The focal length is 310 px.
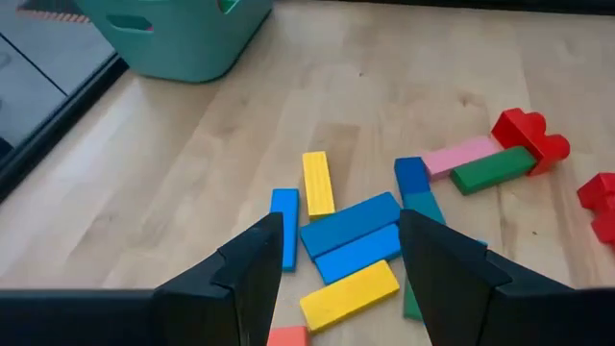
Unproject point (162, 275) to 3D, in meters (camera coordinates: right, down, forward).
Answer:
(-0.126, 0.085, 0.266)

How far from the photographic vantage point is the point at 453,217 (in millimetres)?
279

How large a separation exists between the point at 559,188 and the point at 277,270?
0.314 meters

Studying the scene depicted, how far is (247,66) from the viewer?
43.2cm

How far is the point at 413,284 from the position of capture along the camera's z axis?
9.4cm

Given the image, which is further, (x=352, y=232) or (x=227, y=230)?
(x=227, y=230)

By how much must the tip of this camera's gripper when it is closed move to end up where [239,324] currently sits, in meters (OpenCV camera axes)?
(-0.024, 0.010, -0.049)

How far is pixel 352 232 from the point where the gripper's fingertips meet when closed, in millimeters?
158

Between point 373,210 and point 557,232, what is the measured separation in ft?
0.521

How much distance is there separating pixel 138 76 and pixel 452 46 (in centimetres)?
44.0

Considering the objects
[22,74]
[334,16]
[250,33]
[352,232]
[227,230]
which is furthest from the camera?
[22,74]

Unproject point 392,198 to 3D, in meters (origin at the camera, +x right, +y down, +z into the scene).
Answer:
(0.074, 0.020, 0.278)

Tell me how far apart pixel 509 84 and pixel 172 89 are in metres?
0.429

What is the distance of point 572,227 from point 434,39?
0.299m

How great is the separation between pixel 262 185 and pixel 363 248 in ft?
0.393

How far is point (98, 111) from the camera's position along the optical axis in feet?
1.300

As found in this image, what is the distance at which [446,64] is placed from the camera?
405mm

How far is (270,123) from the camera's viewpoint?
1.196 feet

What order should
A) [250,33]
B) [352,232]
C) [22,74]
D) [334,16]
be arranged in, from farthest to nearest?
[22,74] → [334,16] → [250,33] → [352,232]

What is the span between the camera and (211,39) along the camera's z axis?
37.1 centimetres

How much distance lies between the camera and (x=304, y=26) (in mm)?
485

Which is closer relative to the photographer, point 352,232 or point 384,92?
point 352,232

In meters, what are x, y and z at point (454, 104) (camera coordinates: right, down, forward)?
(0.169, -0.084, 0.363)

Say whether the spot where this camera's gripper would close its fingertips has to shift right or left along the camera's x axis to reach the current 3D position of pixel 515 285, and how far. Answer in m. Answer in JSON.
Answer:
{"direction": "right", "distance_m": 0.029}

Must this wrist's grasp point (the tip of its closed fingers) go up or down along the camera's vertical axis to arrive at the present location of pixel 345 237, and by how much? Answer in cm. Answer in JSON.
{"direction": "down", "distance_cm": 3.3}

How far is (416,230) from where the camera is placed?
9.0 centimetres

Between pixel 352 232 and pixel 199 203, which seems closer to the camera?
pixel 352 232
